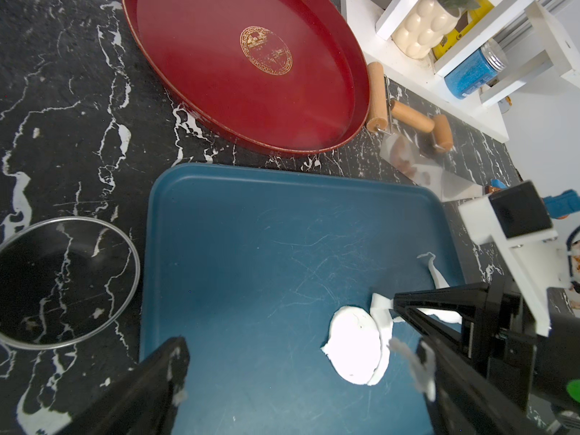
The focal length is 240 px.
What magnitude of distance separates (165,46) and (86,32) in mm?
63

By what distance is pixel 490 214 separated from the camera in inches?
5.96

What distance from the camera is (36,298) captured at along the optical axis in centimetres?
16.6

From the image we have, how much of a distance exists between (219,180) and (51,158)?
11.8 centimetres

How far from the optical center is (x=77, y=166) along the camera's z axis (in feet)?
0.639

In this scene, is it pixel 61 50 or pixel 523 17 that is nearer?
pixel 61 50

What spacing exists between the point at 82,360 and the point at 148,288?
0.052 meters

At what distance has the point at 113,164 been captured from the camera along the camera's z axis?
0.673 feet

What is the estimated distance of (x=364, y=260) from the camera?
0.272 meters

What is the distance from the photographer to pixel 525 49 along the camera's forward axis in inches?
21.44

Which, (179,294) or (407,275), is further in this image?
(407,275)

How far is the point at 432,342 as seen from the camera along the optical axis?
0.304ft

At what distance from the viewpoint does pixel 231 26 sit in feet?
0.984

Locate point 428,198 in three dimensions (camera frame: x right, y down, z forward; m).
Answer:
(0.210, -0.027, 0.355)

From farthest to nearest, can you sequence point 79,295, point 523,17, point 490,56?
1. point 523,17
2. point 490,56
3. point 79,295

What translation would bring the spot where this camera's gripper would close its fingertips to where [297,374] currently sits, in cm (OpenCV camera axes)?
(0.1, 7.6, 11.4)

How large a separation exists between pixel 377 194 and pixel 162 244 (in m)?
0.249

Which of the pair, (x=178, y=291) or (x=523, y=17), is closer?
(x=178, y=291)

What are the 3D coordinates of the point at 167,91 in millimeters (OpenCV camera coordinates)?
(-119, -115, 242)

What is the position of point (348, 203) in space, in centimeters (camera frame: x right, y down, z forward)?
(7.1, -1.6, 28.8)

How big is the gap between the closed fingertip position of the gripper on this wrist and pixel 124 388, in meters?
0.057

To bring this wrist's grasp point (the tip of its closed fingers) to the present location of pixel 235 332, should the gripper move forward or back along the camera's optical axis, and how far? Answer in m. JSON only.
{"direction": "forward", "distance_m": 0.105}

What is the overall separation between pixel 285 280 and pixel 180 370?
142mm

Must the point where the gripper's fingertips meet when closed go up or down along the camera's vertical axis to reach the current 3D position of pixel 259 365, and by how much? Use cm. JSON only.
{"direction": "down", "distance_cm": 6.3}

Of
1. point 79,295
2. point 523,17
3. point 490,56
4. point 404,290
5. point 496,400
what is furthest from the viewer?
point 523,17

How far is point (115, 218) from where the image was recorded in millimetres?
196

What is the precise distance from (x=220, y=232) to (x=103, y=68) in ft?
0.562
